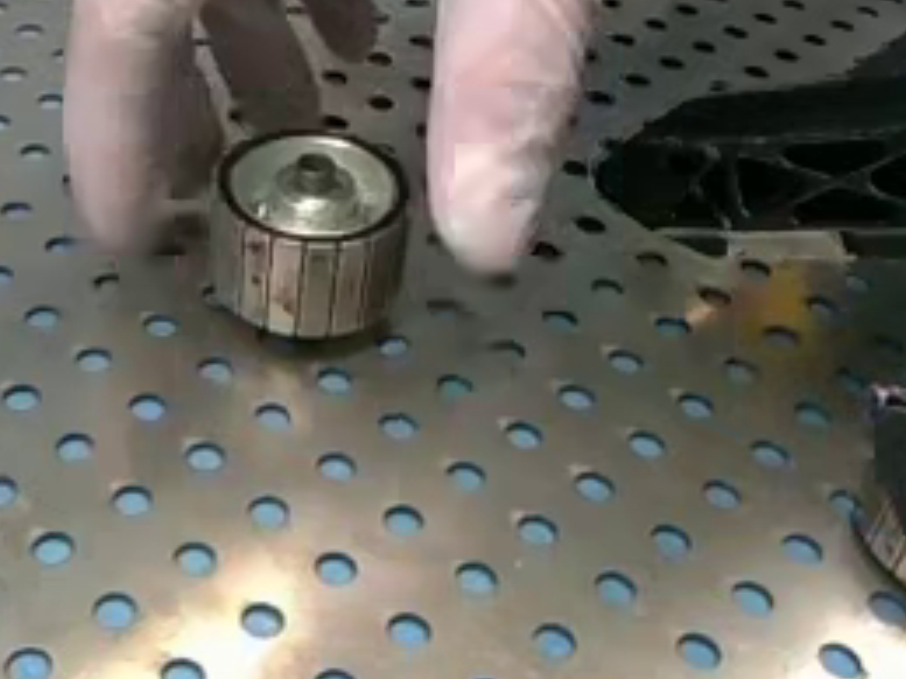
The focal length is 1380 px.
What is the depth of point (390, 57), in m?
0.33
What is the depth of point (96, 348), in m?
0.24
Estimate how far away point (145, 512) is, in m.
0.21
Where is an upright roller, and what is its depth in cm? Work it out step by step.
Location: (316, 232)
Opposite edges: (309, 134), (309, 341)
Span in pixels = 341 - 134 = 207 px
Actual span: about 3.8 cm
Distance = focal length * actual span / span in pixels = 1380 * 3.8 / 207 = 25.3 cm
